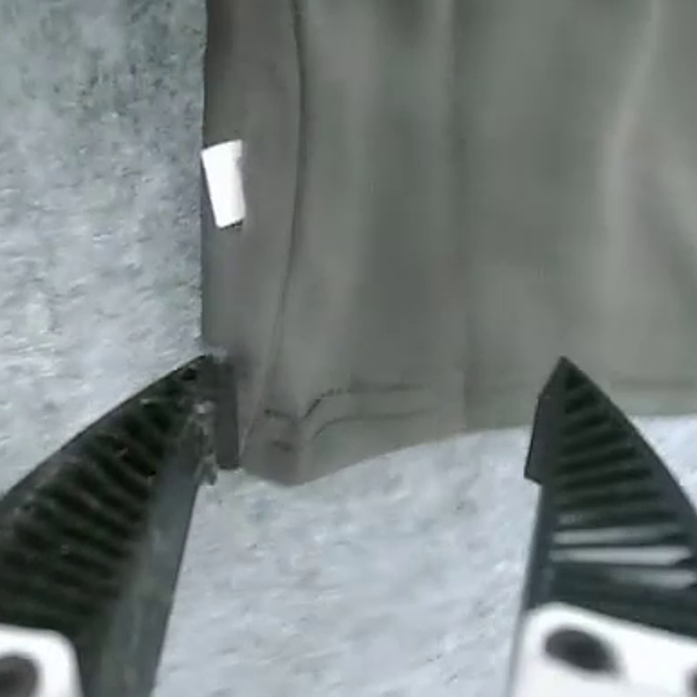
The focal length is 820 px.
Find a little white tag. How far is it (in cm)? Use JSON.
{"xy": [224, 183], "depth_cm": 16.4}
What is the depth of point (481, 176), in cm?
17.2
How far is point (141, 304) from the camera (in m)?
0.172
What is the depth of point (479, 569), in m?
0.239
